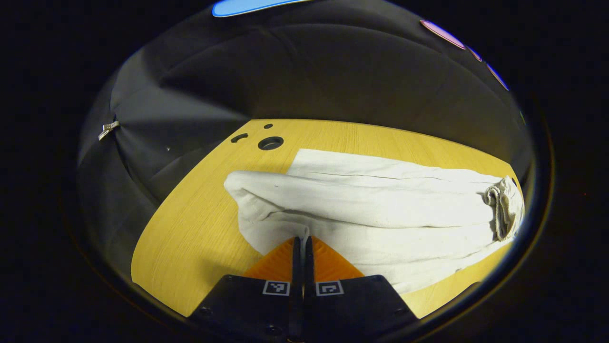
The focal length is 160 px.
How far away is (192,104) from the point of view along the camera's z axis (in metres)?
0.31

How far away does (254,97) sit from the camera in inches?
12.44

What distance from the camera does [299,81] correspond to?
0.26 metres

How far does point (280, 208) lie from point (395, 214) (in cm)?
12.6

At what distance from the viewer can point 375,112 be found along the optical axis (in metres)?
0.28

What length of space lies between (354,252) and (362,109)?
0.31m

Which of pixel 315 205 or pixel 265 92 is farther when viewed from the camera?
pixel 265 92

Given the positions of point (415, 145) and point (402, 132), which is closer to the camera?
point (415, 145)

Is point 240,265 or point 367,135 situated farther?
point 367,135

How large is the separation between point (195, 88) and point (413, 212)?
0.55 metres

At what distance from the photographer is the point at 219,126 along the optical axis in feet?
1.29

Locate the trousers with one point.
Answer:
(380, 214)

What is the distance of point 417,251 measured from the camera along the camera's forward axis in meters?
0.11

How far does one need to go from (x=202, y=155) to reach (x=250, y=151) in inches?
11.57

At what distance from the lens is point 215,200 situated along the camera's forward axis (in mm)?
190

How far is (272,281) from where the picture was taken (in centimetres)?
6.1

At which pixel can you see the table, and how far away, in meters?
(190, 228), 0.151 meters

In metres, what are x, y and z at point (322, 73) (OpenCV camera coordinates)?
(0.036, -0.220, 0.231)

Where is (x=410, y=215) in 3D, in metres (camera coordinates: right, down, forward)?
(0.119, 0.051, 0.134)
